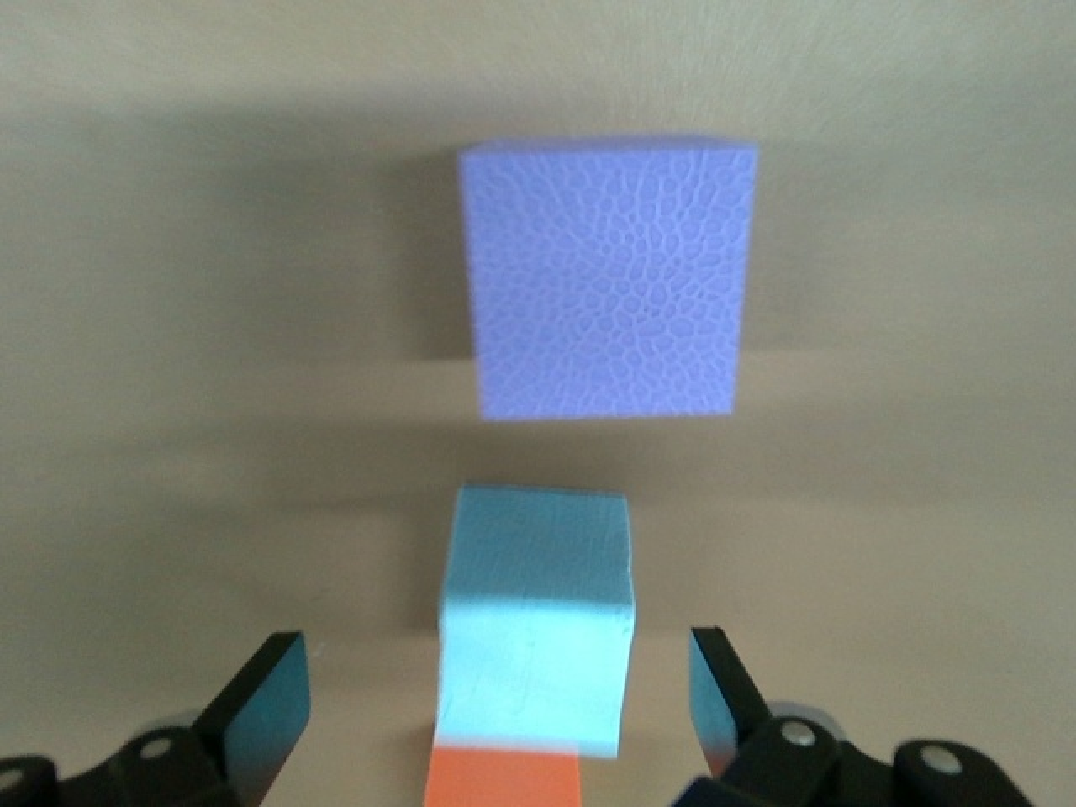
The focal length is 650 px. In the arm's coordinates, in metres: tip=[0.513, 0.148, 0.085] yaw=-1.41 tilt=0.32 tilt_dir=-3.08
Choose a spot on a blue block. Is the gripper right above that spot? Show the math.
Blue block: at (540, 601)
Going straight down, the gripper lands at: (517, 473)
Error right in the image: about 0.010 m
Error up in the image: about -0.009 m
Image right, in the arm's axes = (cos(yaw), sin(yaw)) = (cos(-1.41), sin(-1.41)) = (0.160, -0.987)
Image up, in the arm's axes = (-sin(yaw), cos(yaw)) = (0.987, 0.160)
Move = error right * image right + error up * image up = 0.010 * (0.160, -0.987) + (-0.009) * (0.987, 0.160) = (-0.007, -0.011) m
Goal = tip + move = (0.513, 0.148) + (-0.007, -0.011) = (0.506, 0.137) m
Distance to move = sqrt((-0.007)^2 + (-0.011)^2) = 0.013 m
Lined up (within 0.02 m)? 0.013 < 0.02, so yes
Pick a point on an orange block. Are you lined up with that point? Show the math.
Orange block: at (468, 777)
Going straight down, the gripper lands at: (517, 473)
Error right in the image: about -0.022 m
Error up in the image: about -0.129 m
Image right, in the arm's axes = (cos(yaw), sin(yaw)) = (cos(-1.41), sin(-1.41)) = (0.160, -0.987)
Image up, in the arm's axes = (-sin(yaw), cos(yaw)) = (0.987, 0.160)
Move = error right * image right + error up * image up = -0.022 * (0.160, -0.987) + (-0.129) * (0.987, 0.160) = (-0.131, 0.001) m
Goal = tip + move = (0.513, 0.148) + (-0.131, 0.001) = (0.382, 0.149) m
Distance to move = sqrt((-0.131)^2 + 0.001^2) = 0.131 m
Lined up (within 0.02 m)? 0.131 >= 0.02, so no
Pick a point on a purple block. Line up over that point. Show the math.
Purple block: at (607, 242)
Going straight down, the gripper lands at: (517, 473)
Error right in the image: about 0.026 m
Error up in the image: about 0.095 m
Image right, in the arm's axes = (cos(yaw), sin(yaw)) = (cos(-1.41), sin(-1.41)) = (0.160, -0.987)
Image up, in the arm's axes = (-sin(yaw), cos(yaw)) = (0.987, 0.160)
Move = error right * image right + error up * image up = 0.026 * (0.160, -0.987) + 0.095 * (0.987, 0.160) = (0.098, -0.010) m
Goal = tip + move = (0.513, 0.148) + (0.098, -0.010) = (0.611, 0.138) m
Distance to move = sqrt(0.098^2 + (-0.010)^2) = 0.099 m
Lined up already (within 0.02 m)? 0.099 >= 0.02, so no
